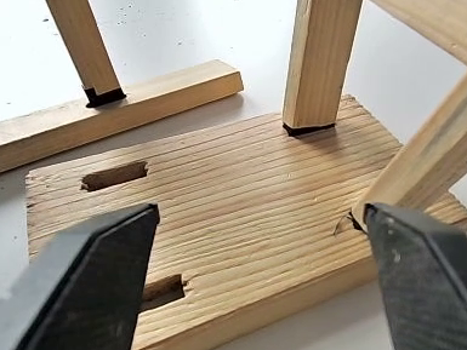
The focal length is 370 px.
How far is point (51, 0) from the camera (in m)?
0.220
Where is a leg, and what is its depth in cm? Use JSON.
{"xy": [328, 5], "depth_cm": 20.2}
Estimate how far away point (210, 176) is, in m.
0.226
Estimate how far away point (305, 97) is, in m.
0.235
